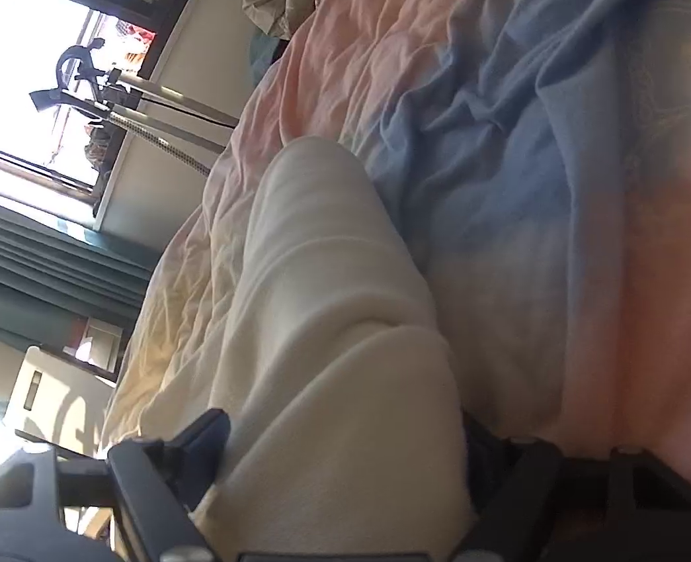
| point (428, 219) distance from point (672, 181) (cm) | 12.4 |
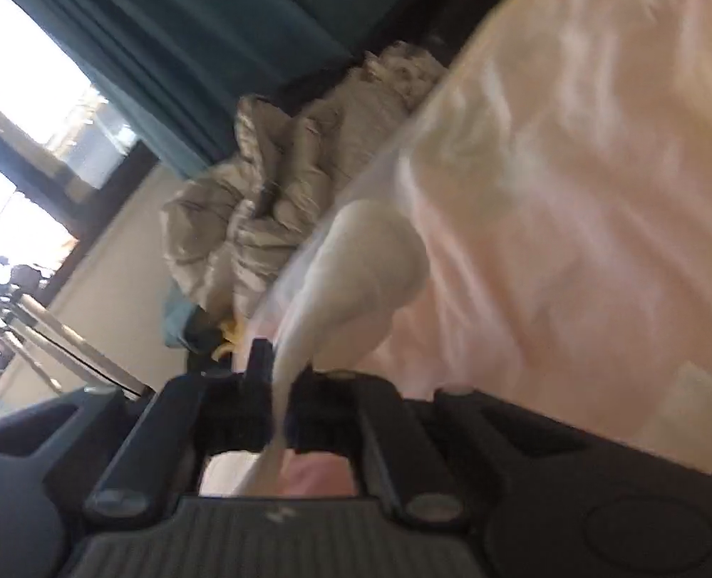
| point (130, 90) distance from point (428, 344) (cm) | 124.1 |
